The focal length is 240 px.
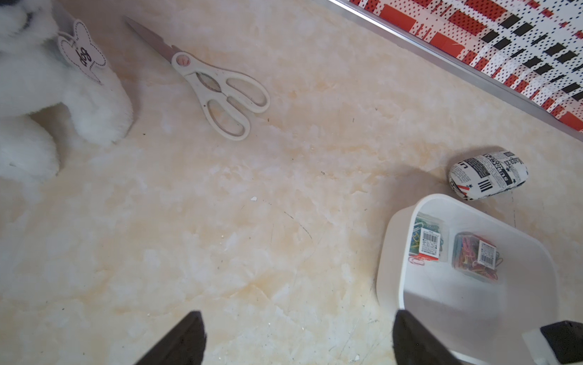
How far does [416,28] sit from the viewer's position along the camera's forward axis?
0.45 m

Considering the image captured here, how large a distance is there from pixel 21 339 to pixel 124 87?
0.819 feet

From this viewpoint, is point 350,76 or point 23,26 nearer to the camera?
point 23,26

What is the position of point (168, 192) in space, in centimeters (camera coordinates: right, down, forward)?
(-13.8, 1.1, 27.1)

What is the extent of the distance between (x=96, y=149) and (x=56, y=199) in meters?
0.06

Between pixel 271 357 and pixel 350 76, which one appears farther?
pixel 350 76

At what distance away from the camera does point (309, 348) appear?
0.895 feet

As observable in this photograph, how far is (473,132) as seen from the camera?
41.6 cm

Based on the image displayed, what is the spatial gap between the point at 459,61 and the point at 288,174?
416 mm

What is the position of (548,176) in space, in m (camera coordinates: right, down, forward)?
(0.497, -0.010, 0.445)

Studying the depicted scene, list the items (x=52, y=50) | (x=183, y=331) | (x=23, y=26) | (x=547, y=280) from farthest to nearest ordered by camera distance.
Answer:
(x=547, y=280) > (x=52, y=50) > (x=23, y=26) > (x=183, y=331)

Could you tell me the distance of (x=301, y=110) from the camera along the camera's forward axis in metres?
0.34

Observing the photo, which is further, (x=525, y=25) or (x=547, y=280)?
(x=525, y=25)

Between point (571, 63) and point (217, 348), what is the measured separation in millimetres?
734

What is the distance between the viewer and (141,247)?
0.831ft

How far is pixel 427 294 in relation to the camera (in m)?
0.32

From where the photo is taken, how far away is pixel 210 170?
288 mm

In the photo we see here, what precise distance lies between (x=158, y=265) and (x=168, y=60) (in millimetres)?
228

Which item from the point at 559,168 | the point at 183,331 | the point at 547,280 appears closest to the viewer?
the point at 183,331

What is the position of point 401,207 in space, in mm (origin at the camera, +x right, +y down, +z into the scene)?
(164, 35, 347)

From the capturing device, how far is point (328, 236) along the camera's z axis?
1.011 feet

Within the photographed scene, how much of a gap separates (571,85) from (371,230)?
539 mm

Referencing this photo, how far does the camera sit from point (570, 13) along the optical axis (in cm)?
36.9
